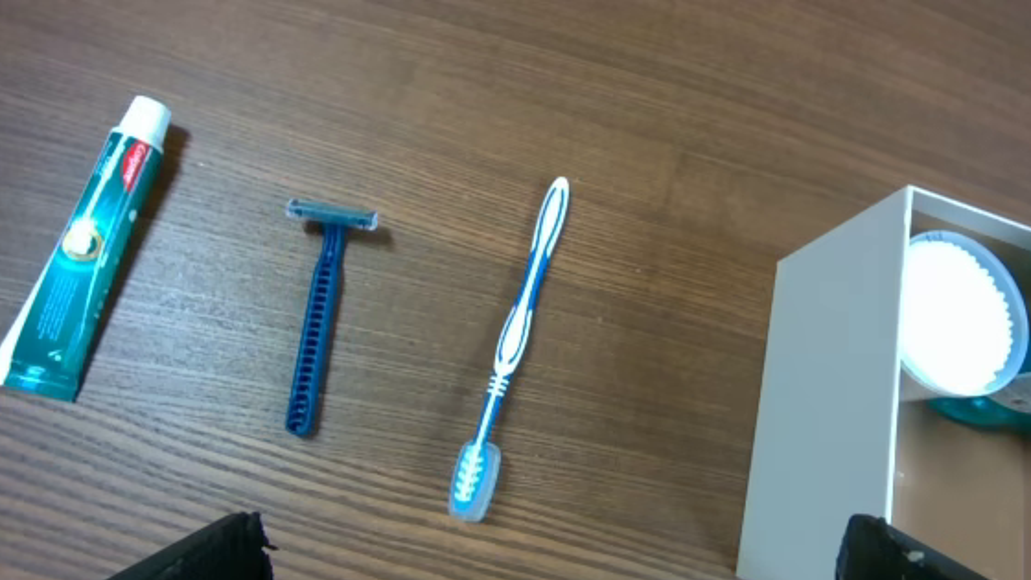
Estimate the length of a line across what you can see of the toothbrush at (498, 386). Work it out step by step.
True size ~ 18.2 cm
Endpoints: (464, 519), (551, 184)
Apparent size = sqrt((551 - 464)**2 + (519 - 184)**2) = 346 px
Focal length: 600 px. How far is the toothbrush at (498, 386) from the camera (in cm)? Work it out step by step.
Distance = focal length * true size / apparent size = 600 * 18.2 / 346 = 31.6 cm
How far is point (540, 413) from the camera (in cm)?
30.8
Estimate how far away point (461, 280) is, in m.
0.32
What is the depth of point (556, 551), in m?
0.29
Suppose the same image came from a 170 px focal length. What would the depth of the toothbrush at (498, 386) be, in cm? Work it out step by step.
Distance = focal length * true size / apparent size = 170 * 18.2 / 346 = 8.9 cm
